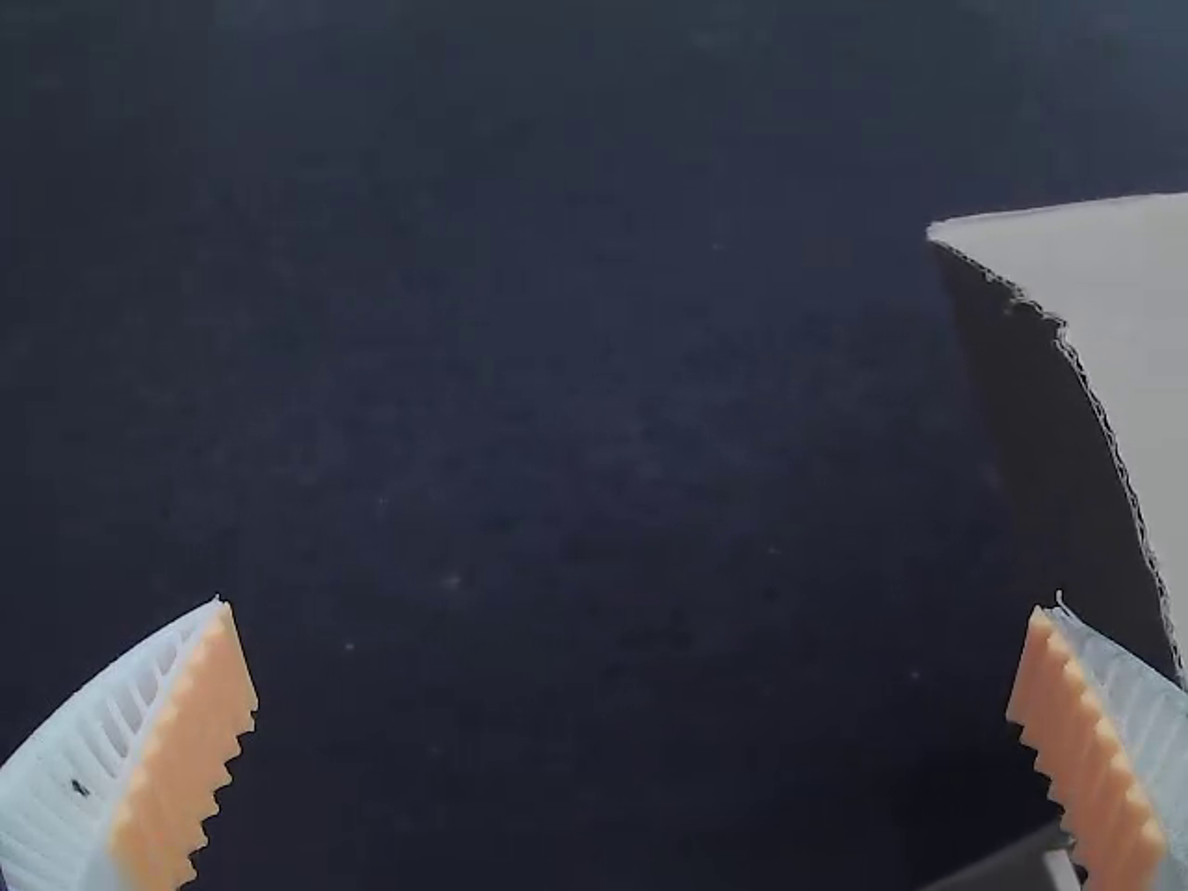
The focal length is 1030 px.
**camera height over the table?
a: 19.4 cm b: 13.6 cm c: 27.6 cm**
c

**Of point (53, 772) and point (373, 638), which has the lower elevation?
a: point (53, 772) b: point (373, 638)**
b

